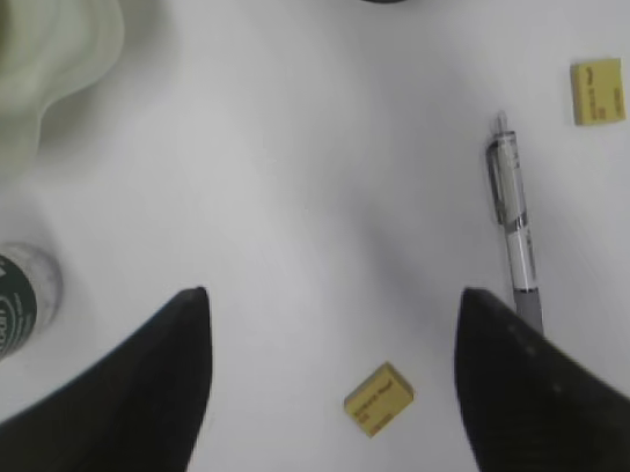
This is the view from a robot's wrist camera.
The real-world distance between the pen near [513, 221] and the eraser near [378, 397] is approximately 12 cm.
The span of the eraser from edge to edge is 2 cm.
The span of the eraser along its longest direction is 3 cm.
